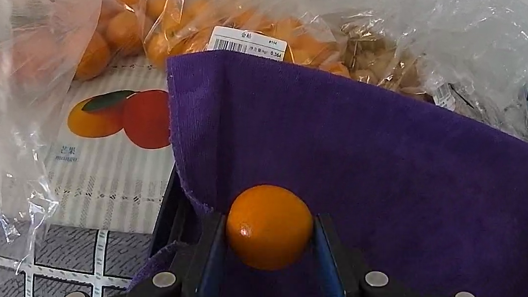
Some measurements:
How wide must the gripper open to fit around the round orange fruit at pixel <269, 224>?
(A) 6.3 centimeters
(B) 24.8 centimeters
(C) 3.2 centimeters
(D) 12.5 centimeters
(C) 3.2 centimeters
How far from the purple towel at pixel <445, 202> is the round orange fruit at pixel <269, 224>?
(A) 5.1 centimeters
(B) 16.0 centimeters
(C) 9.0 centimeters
(B) 16.0 centimeters
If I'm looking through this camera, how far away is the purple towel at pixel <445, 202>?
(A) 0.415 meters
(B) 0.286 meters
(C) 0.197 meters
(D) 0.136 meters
(C) 0.197 meters
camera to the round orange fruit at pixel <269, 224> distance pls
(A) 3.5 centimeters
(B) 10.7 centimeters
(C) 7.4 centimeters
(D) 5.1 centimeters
(B) 10.7 centimeters
